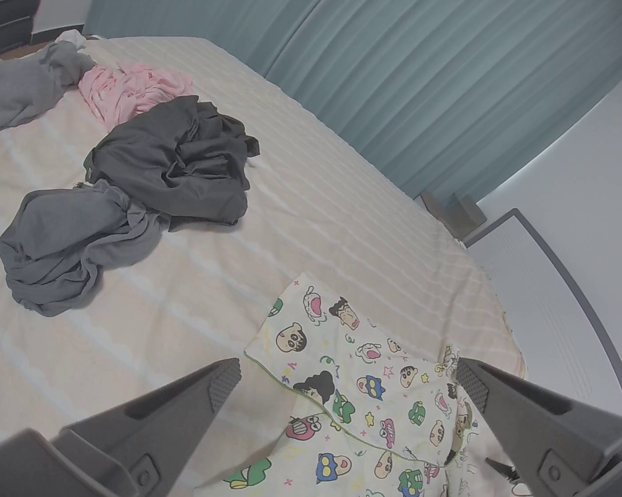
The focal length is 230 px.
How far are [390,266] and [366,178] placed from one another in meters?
0.473

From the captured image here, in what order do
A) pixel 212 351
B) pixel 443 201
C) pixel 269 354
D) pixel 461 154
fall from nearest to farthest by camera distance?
pixel 212 351
pixel 269 354
pixel 461 154
pixel 443 201

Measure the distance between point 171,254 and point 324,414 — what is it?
286mm

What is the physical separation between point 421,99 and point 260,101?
0.968 m

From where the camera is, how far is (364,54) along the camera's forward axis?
39.96 inches

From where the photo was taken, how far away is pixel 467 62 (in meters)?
0.883

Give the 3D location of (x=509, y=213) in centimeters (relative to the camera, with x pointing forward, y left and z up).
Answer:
(111.1, -124.4, 22.6)

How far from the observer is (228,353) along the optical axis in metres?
0.252

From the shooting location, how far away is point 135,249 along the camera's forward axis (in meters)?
0.238

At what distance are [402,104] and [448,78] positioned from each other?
1.053 feet

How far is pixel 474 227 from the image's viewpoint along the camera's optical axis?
1297 millimetres

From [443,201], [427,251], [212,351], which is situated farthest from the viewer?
[443,201]

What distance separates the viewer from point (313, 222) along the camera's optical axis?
0.508 metres

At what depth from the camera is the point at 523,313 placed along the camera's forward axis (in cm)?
76.7

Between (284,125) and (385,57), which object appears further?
(385,57)

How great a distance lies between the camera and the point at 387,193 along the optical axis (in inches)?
38.94

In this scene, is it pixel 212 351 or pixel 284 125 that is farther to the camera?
pixel 284 125

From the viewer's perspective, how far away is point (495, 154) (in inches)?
47.18

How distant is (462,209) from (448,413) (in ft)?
4.657

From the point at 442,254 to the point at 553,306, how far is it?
0.593 meters

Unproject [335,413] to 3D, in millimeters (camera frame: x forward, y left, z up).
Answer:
(264, -25, -219)

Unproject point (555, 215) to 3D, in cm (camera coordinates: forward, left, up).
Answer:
(82.6, -133.5, 18.9)

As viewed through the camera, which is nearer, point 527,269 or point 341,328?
point 341,328
